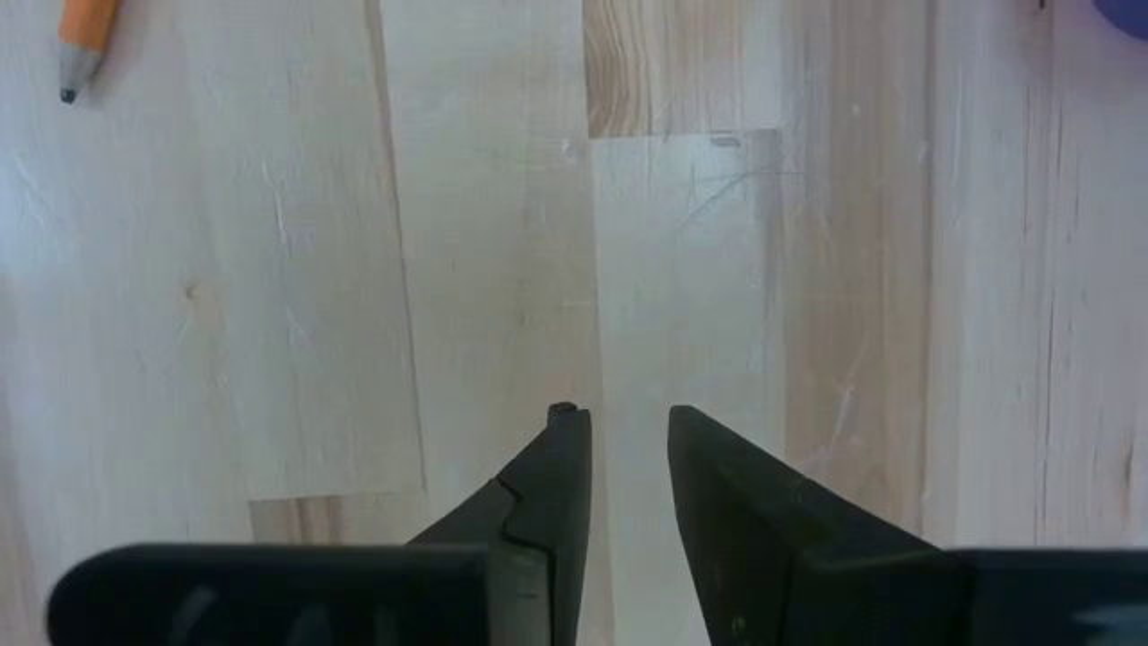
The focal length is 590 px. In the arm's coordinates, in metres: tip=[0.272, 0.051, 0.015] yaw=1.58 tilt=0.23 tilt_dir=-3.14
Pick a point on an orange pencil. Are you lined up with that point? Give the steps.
Orange pencil: at (81, 54)
Spot straight below the gripper: (621, 388)
Offset right in the picture ≈ -0.115 m
Offset up in the picture ≈ 0.073 m
Picture right, in the arm's axes = (cos(yaw), sin(yaw)) = (cos(1.58), sin(1.58)) = (-0.009, 1.000)
Picture up, in the arm's axes = (-sin(yaw), cos(yaw)) = (-1.000, -0.009)
Move = offset right · picture right + offset up · picture up = -0.115 · (-0.009, 1.000) + 0.073 · (-1.000, -0.009) = (-0.072, -0.116) m
New position = tip + move = (0.272, 0.051) + (-0.072, -0.116) = (0.200, -0.065) m
Distance to move = √((-0.072)² + (-0.116)²) = 0.137 m
Lined up (within 0.02 m)? 0.137 ≥ 0.02, so no
